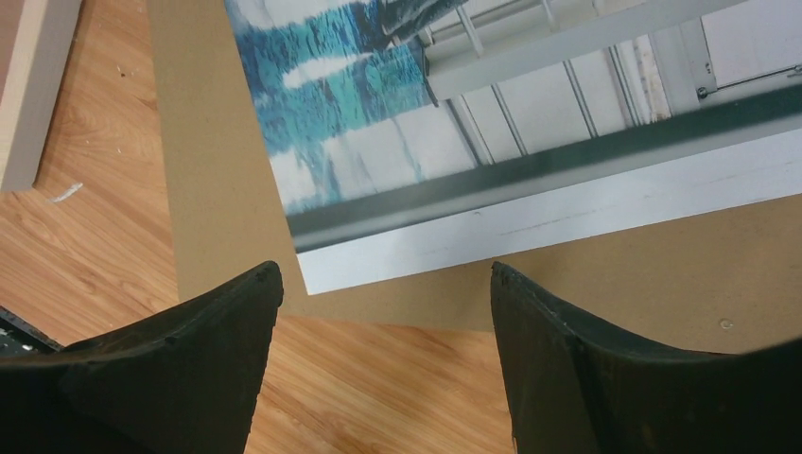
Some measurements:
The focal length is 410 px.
1. Gripper shoves the pane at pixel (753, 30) sideways, camera view: which way does it go, left or right?
Right.
2. If the camera panned left, would the white strip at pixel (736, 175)'s distance from the centre of the view grow?
Yes.
